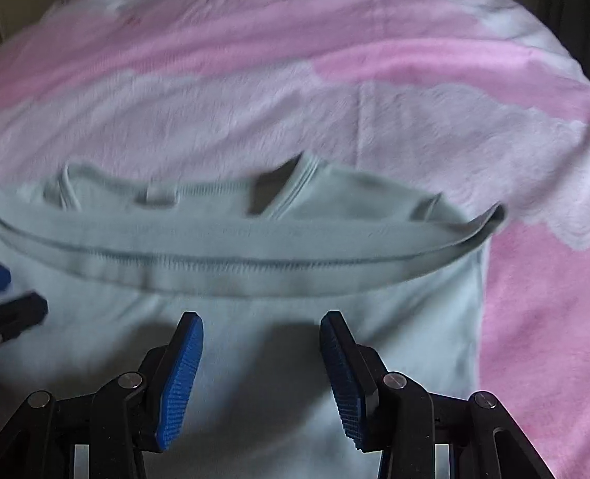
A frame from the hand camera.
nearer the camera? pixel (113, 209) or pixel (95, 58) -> Pixel (113, 209).
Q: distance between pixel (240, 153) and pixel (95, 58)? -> 28.4 cm.
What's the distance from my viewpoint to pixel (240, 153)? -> 20.3 cm.
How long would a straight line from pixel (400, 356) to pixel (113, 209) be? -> 18.4 cm.
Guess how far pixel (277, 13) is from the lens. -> 29.8 cm.
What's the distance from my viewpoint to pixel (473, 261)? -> 14.3 cm.
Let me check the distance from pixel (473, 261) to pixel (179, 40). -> 33.0 cm.
